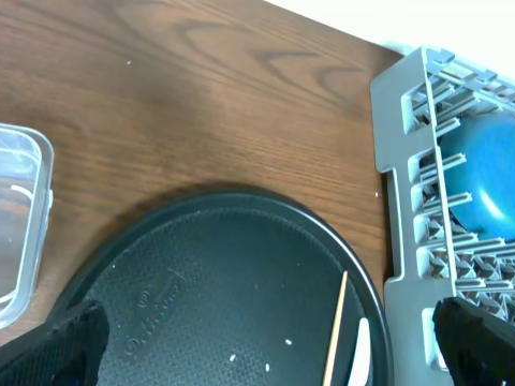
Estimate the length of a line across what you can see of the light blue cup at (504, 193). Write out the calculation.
Physical size ≈ 17.3 cm
Endpoints: (493, 116), (511, 239)
Size in pixels = √((511 - 493)² + (239 - 116)²) = 124 px
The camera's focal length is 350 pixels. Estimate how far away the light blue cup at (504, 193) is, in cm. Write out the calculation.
Distance = focal length · physical size / size in pixels = 350 · 17.3 / 124 = 48.8 cm
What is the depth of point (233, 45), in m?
0.459
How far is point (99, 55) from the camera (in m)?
0.376
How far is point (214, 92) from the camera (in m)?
0.425
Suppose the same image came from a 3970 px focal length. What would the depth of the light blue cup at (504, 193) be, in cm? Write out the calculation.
Distance = focal length · physical size / size in pixels = 3970 · 17.3 / 124 = 553.9 cm
